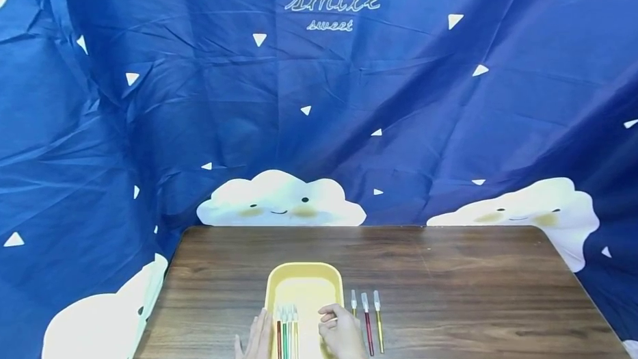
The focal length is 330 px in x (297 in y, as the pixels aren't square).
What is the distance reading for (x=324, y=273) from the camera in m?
0.75

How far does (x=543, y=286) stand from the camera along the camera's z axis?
0.80 m

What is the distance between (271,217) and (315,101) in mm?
423

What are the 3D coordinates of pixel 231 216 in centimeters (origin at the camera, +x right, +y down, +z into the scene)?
(-24.7, 11.5, 91.1)

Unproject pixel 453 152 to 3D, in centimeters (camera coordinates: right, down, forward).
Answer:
(28.8, -6.3, 71.3)

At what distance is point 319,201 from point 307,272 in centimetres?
21.2

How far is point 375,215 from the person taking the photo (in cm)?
91.6

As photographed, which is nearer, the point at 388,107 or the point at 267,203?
the point at 388,107

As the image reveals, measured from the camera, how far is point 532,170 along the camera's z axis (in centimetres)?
69.6

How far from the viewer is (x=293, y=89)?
0.64 meters

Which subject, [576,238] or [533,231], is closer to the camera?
[576,238]

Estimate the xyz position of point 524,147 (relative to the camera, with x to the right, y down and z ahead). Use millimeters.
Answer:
(401, -70, 650)

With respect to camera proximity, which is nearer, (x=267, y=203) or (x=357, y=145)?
(x=357, y=145)

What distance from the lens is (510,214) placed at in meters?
0.88

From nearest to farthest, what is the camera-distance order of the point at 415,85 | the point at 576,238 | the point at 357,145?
the point at 415,85, the point at 357,145, the point at 576,238

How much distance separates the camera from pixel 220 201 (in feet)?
2.83

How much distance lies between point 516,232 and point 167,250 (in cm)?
95.1

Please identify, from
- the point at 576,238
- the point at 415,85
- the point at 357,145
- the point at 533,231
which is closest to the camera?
the point at 415,85

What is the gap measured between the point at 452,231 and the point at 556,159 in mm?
361

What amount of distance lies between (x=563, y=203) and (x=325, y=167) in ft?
1.98

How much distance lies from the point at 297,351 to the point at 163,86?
0.65 meters

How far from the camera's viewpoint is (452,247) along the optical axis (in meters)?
0.89

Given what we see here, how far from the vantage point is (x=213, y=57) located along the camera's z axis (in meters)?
0.58
